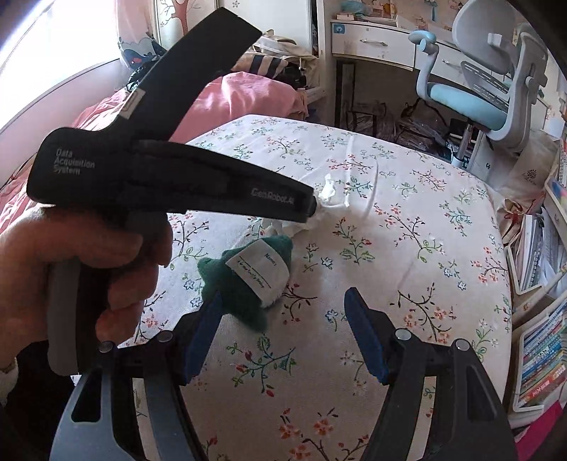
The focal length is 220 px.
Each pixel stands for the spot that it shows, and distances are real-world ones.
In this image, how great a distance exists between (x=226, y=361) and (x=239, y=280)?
0.052 m

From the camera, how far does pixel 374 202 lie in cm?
20.9

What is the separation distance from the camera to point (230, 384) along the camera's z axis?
10.5 cm

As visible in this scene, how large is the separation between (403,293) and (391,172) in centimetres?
17.3

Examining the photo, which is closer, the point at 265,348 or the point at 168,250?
the point at 168,250

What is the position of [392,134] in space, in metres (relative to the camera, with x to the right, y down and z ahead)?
(0.664, -0.635, 1.106)

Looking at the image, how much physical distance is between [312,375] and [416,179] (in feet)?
0.837

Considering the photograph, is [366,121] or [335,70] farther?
[366,121]

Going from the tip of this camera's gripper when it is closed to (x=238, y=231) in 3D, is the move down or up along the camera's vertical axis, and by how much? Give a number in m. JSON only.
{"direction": "up", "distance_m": 0.043}

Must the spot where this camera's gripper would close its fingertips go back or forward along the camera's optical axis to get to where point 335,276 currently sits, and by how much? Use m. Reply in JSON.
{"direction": "forward", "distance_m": 0.026}

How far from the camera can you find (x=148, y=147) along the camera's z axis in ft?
0.174

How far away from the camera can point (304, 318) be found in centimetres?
13.4

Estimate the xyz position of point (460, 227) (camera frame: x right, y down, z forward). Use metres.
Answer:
(0.189, -0.011, 0.177)

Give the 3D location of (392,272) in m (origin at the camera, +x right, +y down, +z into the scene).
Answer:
(0.084, 0.026, 0.152)

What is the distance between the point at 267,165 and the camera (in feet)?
0.874

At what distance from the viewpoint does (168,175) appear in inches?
2.33

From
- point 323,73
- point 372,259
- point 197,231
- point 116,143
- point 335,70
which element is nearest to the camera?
point 116,143

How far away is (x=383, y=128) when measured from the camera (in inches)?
43.63

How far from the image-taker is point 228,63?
0.211 ft

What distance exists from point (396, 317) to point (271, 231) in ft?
0.399

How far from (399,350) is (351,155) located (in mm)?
269

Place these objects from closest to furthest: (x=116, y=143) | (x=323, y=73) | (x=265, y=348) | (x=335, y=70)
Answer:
(x=116, y=143), (x=265, y=348), (x=323, y=73), (x=335, y=70)

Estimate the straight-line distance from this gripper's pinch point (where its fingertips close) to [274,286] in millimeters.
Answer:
10

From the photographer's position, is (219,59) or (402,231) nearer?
(219,59)

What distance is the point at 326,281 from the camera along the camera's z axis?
0.501 ft

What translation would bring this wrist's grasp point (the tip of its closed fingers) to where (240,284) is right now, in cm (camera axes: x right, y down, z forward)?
(-2.6, -1.0, -0.5)

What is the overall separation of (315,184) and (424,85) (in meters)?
0.632
